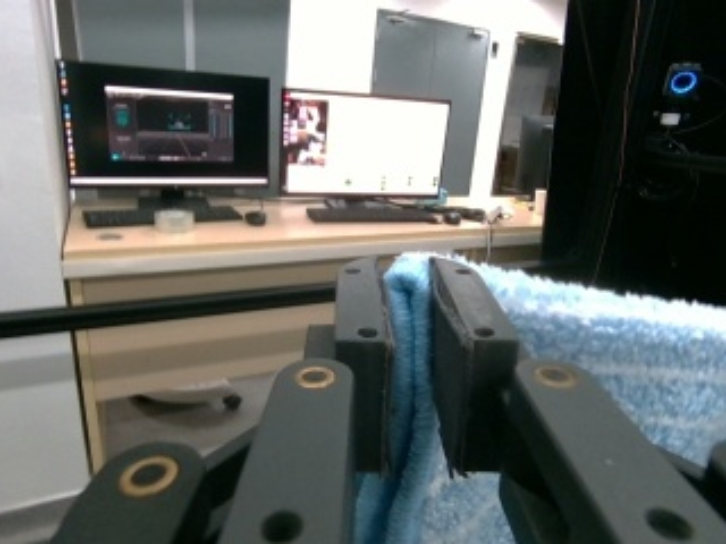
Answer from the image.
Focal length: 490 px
is the camera less than 200 centimeters away from pixel (1, 384)
Yes or no?
Yes
is the camera less than 72 centimeters away from pixel (699, 44)
Yes or no?
No
is the camera less than 240 centimeters away from pixel (602, 159)
Yes or no?
Yes
is the camera less than 8 centimeters away from pixel (427, 302)
Yes or no?
No
is the camera less than 70 centimeters away from pixel (672, 200)
Yes or no?
No
is the camera less than 80 centimeters away from pixel (289, 343)
Yes or no?
No
What distance is pixel (527, 141) from the camera at (cm)? Leave out the unit.
235
